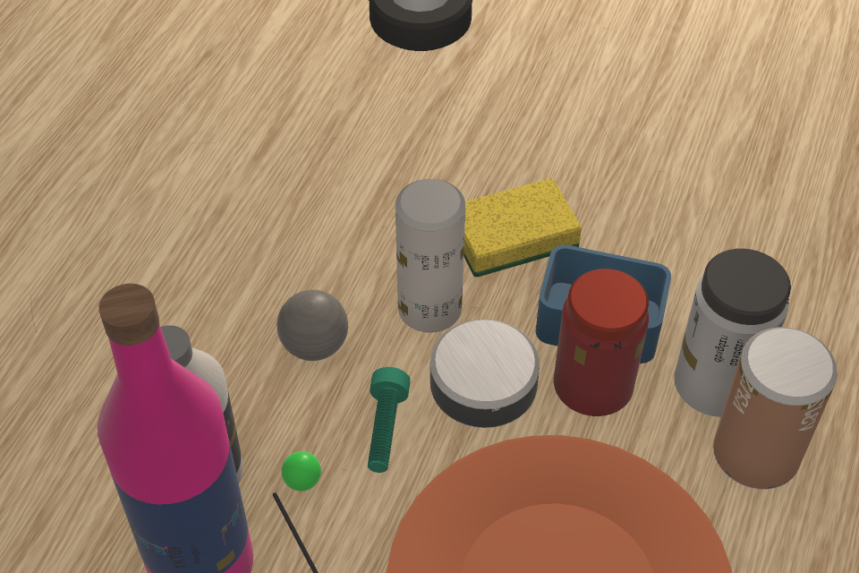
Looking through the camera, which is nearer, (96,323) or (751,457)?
(751,457)

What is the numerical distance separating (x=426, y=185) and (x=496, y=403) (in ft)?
0.57

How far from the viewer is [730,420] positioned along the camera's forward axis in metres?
0.95

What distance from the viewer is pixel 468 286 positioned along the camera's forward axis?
1107 millimetres

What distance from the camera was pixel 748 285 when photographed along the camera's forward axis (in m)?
0.94

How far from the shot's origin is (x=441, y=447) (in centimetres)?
100.9

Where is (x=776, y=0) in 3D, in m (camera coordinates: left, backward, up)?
(-0.354, -1.341, 0.292)

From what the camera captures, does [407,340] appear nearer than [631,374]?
No

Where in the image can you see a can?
(484,372)

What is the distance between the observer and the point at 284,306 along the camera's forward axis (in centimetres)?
103.4

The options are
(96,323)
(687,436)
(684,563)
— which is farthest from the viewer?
(96,323)

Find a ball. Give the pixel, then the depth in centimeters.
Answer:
(301, 471), 96.4 centimeters

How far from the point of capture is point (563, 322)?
3.182 ft

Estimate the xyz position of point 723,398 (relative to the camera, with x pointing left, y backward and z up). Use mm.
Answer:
(-224, -1000, -85)

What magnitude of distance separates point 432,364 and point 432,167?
0.799 ft

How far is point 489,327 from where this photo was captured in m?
1.04

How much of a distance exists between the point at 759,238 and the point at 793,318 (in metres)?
0.09

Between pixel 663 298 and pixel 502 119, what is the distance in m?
0.28

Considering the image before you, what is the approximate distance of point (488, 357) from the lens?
101.9 centimetres
